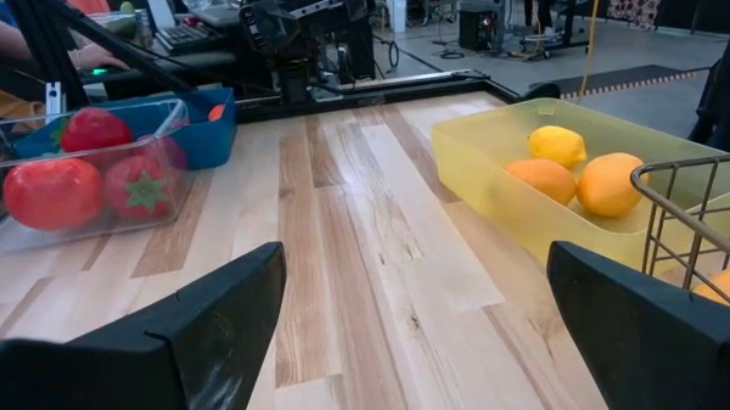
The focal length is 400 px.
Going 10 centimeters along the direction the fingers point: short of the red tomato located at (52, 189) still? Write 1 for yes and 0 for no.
1
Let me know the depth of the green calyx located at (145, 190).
Close to 40.8 centimeters.
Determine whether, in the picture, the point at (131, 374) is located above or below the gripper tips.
The point at (131, 374) appears below the gripper tips in the picture.
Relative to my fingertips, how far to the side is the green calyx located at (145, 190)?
25.8 centimeters left, roughly.
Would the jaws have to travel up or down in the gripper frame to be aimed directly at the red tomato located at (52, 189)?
The gripper should go down.
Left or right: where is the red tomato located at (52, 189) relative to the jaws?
Left, I think.
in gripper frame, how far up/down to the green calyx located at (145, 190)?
You'd move 8.4 centimeters down.
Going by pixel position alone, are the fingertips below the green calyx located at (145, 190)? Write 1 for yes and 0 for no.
1.
